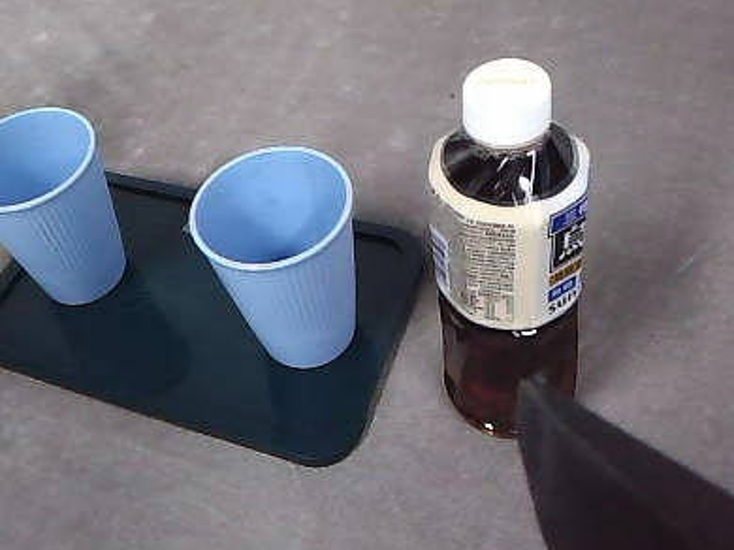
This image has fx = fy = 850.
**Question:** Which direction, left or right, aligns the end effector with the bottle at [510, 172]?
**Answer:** right

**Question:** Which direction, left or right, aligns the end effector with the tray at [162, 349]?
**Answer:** left

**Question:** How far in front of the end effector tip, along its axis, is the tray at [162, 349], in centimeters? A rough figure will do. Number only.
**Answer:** 33

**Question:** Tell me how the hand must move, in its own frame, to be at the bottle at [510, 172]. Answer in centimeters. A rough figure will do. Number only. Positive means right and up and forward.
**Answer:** [9, -3, 19]

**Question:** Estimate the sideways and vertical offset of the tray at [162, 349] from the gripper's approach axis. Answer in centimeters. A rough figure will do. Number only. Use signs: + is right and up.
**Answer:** [-6, -19]

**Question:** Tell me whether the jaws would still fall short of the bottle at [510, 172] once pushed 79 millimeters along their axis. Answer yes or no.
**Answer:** yes

